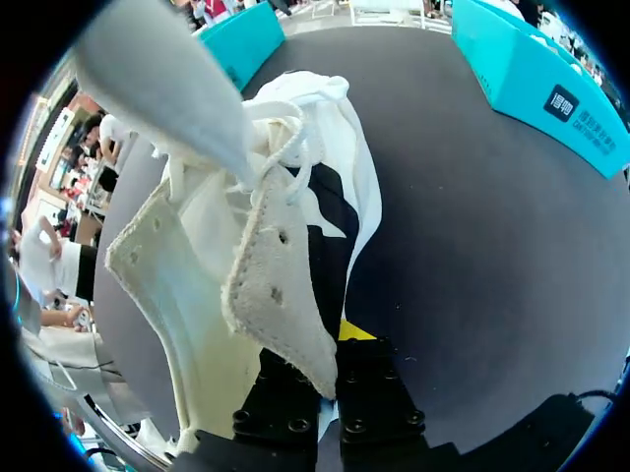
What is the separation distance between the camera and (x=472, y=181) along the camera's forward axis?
16.3 cm

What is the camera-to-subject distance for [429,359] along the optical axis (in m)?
0.139

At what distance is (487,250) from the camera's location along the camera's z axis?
0.147m

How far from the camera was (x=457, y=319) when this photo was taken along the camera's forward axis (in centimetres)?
14.1

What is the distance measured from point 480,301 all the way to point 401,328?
0.076 m

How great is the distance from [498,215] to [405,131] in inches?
5.18

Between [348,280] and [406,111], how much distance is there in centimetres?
20.2

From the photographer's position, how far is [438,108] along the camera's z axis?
7.43 inches

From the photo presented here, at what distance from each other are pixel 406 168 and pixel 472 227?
0.085 m

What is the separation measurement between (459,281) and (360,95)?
0.242m

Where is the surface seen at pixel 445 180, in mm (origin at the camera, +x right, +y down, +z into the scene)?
(111, -59, 170)

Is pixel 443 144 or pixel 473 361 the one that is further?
pixel 443 144

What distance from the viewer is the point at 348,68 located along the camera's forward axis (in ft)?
0.783

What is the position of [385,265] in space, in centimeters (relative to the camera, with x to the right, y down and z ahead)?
(4.7, 1.9, 16.7)

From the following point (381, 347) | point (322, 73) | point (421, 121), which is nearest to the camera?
point (381, 347)

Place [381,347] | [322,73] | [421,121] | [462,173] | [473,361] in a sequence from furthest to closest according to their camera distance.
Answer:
[322,73] → [421,121] → [462,173] → [473,361] → [381,347]

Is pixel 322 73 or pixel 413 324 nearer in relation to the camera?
pixel 413 324

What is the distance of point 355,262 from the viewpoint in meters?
0.173

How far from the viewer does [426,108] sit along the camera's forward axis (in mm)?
192

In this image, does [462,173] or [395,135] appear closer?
[462,173]

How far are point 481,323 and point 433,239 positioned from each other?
89 mm

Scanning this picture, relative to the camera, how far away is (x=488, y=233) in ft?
0.489

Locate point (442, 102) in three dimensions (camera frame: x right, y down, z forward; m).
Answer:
(0.144, -0.176, 0.190)
